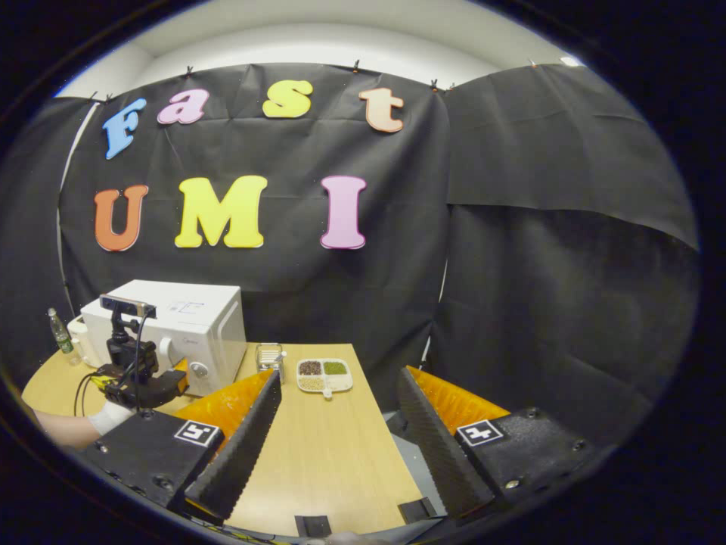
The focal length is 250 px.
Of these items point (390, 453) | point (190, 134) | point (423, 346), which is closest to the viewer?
point (390, 453)

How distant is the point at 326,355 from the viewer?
758mm

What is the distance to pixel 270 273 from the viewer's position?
0.837 metres

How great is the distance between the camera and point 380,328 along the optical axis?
0.994 m

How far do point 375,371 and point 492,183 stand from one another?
101.1cm

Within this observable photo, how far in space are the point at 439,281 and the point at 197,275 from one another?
0.990 m

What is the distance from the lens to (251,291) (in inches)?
32.57

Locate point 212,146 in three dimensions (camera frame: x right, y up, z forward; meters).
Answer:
(-0.553, 0.559, 0.670)

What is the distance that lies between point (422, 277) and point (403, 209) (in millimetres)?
322

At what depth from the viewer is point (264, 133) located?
2.360 feet

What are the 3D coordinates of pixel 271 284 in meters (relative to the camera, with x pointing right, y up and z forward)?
(-0.333, -0.048, 0.843)

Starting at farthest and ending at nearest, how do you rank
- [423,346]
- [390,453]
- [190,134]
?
1. [423,346]
2. [190,134]
3. [390,453]

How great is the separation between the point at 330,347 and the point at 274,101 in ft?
3.611

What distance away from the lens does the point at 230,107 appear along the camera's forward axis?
2.076ft

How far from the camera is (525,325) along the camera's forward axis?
0.623 metres

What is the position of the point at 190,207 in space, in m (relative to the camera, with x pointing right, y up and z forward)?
(-0.640, 0.290, 0.711)

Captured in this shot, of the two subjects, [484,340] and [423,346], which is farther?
[423,346]

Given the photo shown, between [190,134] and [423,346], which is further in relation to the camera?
[423,346]

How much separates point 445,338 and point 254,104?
1367mm

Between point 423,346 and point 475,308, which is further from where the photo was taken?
point 423,346

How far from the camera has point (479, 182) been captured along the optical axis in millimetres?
751

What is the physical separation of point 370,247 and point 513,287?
540 mm

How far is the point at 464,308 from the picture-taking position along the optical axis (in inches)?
35.11
